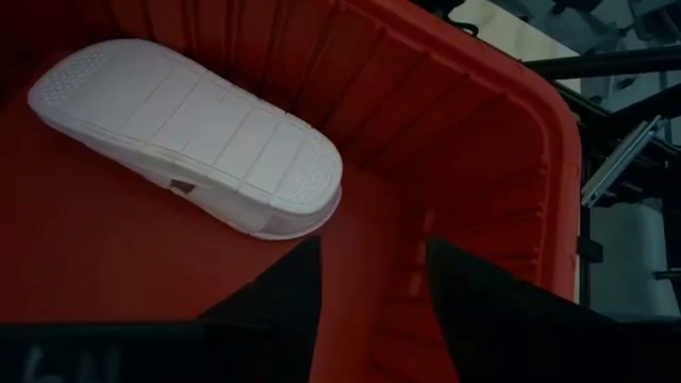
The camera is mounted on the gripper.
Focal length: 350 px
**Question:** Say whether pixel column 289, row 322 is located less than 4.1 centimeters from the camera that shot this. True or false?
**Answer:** False.

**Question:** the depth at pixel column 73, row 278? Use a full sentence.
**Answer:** From the viewpoint of this photo, pixel column 73, row 278 is 28.1 centimeters away.

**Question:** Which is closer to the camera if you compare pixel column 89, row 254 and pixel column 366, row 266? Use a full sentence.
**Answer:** Weighing pixel column 89, row 254 against pixel column 366, row 266 for camera distance, the nearer is pixel column 89, row 254.

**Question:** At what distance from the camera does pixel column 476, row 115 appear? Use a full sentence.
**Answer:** Measured from the camera, pixel column 476, row 115 is 26.0 centimeters away.

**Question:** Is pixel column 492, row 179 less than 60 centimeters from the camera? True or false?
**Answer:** True.

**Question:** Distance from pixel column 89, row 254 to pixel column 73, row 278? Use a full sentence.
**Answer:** Pixel column 73, row 278 and pixel column 89, row 254 are 2.1 centimeters apart.

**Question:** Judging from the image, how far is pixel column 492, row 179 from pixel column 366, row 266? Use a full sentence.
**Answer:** The distance of pixel column 492, row 179 from pixel column 366, row 266 is about 16.1 centimeters.

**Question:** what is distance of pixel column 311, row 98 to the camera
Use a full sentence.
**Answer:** In this image, the depth of pixel column 311, row 98 is roughly 30.3 centimeters.

